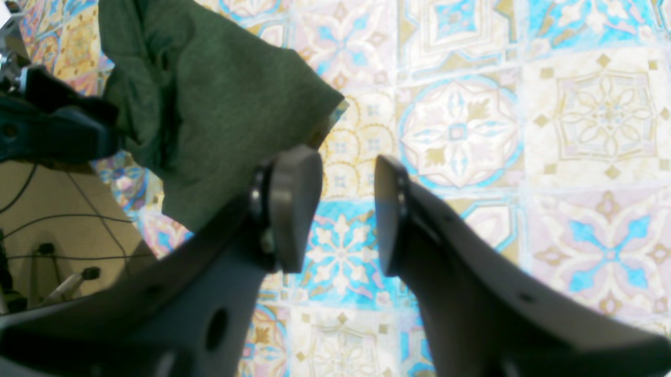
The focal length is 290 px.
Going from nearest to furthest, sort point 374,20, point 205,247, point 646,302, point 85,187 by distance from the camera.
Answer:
point 205,247, point 646,302, point 374,20, point 85,187

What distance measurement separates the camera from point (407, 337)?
22.2 cm

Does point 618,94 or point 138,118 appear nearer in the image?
point 618,94

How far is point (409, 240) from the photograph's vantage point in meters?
0.088

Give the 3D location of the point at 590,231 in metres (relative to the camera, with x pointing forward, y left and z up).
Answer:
(0.190, -0.170, -0.028)

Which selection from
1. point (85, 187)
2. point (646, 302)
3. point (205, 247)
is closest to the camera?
point (205, 247)

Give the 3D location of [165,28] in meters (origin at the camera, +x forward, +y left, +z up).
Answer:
(0.249, 0.148, 0.141)

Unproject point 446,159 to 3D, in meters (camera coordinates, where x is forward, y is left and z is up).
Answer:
(0.220, -0.085, 0.022)

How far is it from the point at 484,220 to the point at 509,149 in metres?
0.054

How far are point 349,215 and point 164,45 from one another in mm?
220

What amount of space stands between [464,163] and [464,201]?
2.8cm

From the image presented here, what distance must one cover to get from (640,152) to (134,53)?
1.279 feet

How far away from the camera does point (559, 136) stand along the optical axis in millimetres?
198

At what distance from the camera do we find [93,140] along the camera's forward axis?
23.3cm

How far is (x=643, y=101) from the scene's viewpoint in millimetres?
183

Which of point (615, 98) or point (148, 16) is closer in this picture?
point (615, 98)

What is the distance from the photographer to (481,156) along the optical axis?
21.3 centimetres

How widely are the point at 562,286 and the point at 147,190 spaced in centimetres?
38.6

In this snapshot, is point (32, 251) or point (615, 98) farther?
point (32, 251)

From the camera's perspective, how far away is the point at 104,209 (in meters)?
1.317

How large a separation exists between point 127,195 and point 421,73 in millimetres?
332

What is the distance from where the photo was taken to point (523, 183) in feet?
0.668

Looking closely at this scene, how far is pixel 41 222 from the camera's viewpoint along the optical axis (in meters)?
1.457
